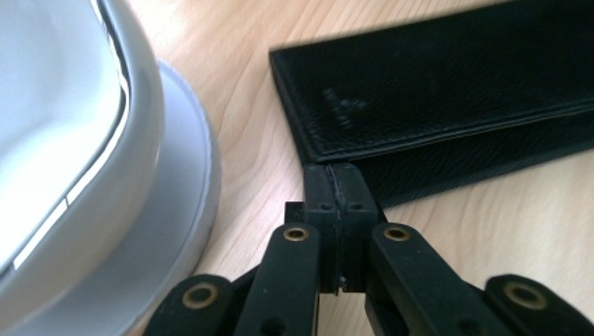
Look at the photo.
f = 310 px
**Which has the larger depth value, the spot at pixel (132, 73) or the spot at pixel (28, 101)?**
The spot at pixel (28, 101)

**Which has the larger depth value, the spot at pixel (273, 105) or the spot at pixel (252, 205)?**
The spot at pixel (273, 105)

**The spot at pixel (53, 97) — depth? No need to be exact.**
14cm

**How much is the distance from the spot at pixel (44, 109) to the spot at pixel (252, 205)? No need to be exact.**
11cm

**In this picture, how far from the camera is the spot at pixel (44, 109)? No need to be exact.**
14cm

